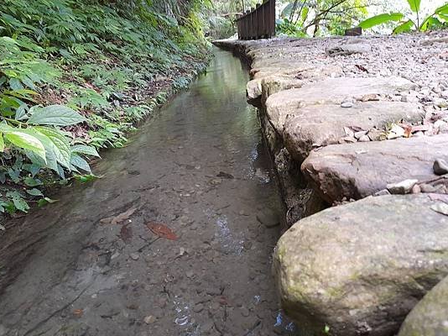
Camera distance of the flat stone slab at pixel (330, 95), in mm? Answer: Its depth is about 1449 mm.
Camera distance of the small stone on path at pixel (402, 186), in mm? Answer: Its depth is about 872 mm.
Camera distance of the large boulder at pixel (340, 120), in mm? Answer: Its depth is about 1187 mm.
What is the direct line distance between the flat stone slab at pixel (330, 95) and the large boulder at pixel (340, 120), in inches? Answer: 11.3 in or so.
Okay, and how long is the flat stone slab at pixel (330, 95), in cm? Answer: My estimate is 49.0 cm.
